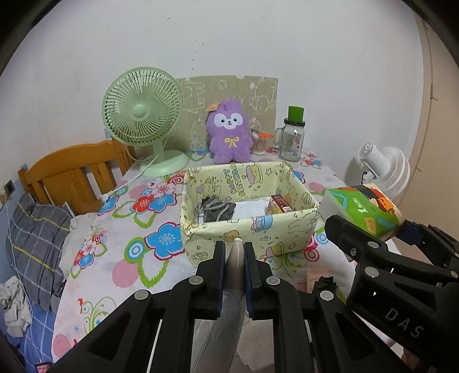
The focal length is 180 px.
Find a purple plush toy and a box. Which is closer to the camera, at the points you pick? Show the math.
Purple plush toy: pixel (227, 124), depth ≈ 51.6 cm
Box: pixel (279, 233), depth ≈ 23.7 cm
Depths: 23.7 < 51.6
Answer: box
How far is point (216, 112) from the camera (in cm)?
52.6
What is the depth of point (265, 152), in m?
0.637
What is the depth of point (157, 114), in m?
0.367
